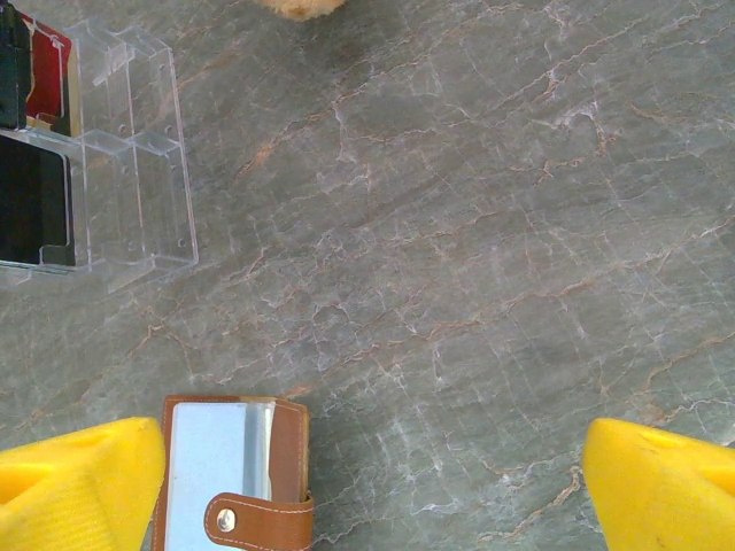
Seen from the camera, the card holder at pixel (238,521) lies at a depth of 7.7 inches.
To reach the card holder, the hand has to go left.
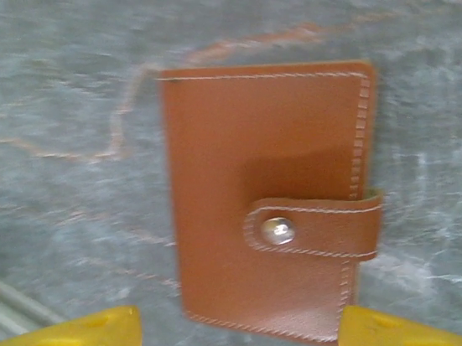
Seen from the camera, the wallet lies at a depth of 4.2 inches.
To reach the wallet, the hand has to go right.
